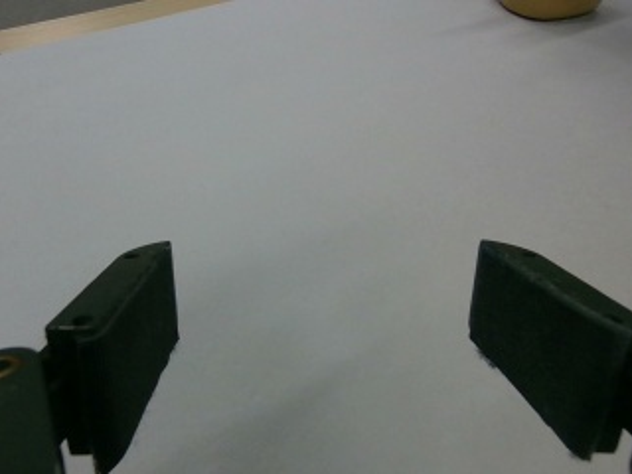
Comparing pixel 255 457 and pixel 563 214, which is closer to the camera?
pixel 255 457

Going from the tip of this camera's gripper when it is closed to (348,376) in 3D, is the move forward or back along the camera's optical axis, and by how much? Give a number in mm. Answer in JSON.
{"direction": "forward", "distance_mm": 39}

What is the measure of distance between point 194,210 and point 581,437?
0.17 meters

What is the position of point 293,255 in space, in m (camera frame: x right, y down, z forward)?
(-0.010, 0.008, 0.187)

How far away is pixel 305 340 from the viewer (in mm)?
161

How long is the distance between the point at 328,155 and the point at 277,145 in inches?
1.15

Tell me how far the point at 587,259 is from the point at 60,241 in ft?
0.77

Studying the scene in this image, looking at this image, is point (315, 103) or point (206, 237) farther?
point (315, 103)

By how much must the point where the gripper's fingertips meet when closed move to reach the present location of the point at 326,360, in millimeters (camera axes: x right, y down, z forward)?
(1, 37, 43)

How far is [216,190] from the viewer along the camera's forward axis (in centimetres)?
21.1

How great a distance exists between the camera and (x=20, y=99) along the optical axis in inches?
10.04

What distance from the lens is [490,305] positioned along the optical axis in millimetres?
95

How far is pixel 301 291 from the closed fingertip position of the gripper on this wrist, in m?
0.06

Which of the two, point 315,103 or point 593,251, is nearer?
point 593,251

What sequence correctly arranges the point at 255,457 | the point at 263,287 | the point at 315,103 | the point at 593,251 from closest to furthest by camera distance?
the point at 255,457
the point at 263,287
the point at 593,251
the point at 315,103

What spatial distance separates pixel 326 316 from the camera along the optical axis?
0.17 m

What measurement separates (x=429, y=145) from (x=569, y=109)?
0.10 metres

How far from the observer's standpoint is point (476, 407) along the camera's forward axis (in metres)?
0.15

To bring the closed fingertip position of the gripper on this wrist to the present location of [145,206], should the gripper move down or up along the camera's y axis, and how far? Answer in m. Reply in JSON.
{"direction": "up", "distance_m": 0.022}

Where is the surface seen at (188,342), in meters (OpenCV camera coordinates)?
(-0.048, 0.039, 0.157)

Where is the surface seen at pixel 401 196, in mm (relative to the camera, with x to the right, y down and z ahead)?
(42, -20, 215)

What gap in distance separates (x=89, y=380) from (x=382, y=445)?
104 millimetres

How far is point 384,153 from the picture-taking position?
0.24 metres

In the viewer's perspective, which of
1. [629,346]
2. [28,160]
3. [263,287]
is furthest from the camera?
[28,160]

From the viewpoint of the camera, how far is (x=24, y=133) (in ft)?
0.77

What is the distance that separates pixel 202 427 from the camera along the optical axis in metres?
0.14

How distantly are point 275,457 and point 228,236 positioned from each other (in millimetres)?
95
